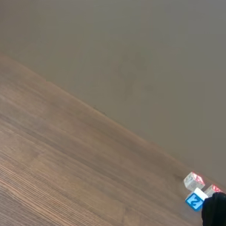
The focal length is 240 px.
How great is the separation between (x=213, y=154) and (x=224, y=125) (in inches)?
3.36

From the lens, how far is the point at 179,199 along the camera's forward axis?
496 millimetres

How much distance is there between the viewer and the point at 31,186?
31.6 centimetres

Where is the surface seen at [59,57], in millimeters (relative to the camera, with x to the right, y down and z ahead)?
(-137, -142, 610)

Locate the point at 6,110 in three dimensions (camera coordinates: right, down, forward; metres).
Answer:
(-0.195, -0.004, 0.427)

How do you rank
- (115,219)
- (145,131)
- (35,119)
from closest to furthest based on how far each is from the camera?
(115,219), (35,119), (145,131)

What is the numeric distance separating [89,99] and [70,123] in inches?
5.54

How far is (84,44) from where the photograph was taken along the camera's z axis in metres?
0.59

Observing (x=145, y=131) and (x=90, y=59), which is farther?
(x=145, y=131)

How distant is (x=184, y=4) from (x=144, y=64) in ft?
0.49

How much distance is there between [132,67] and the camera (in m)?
0.59

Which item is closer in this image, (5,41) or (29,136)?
(29,136)

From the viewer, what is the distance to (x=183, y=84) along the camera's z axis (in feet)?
1.94

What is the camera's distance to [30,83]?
0.57 m

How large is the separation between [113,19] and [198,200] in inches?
17.03

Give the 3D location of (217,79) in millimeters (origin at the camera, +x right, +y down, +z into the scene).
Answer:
(240, -77, 577)

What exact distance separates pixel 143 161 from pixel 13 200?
0.33 meters

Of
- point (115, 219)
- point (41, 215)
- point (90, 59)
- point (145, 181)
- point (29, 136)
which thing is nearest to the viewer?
point (41, 215)

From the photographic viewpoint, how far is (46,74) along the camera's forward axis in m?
0.63

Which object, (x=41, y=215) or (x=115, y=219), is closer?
(x=41, y=215)

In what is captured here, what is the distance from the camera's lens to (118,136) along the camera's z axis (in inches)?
23.12

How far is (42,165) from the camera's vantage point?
1.185ft

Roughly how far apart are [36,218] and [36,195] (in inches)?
1.36
